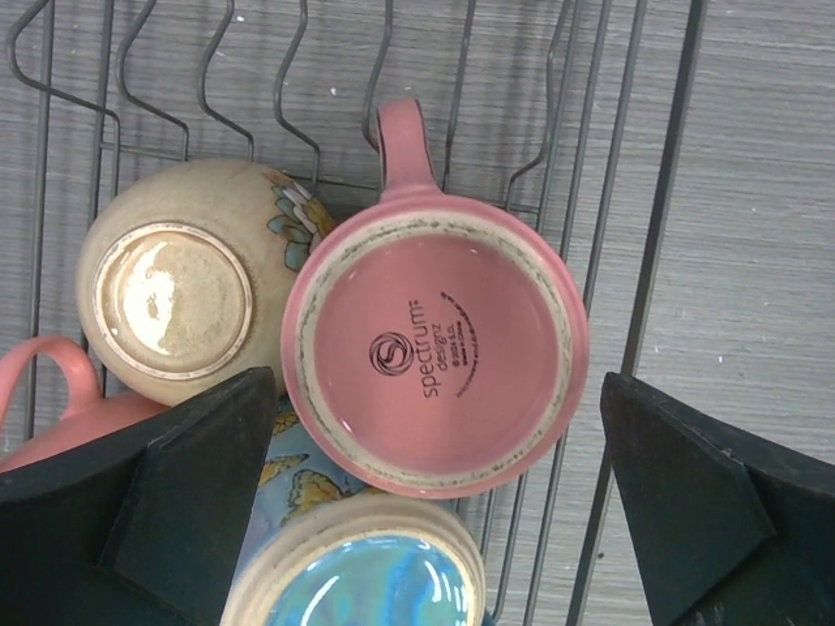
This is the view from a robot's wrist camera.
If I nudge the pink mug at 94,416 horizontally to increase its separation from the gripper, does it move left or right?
left
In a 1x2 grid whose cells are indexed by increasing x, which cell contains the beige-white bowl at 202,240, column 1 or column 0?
column 0
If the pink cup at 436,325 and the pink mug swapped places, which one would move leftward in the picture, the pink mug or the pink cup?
the pink cup
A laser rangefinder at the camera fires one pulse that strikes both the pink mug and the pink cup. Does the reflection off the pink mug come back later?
yes
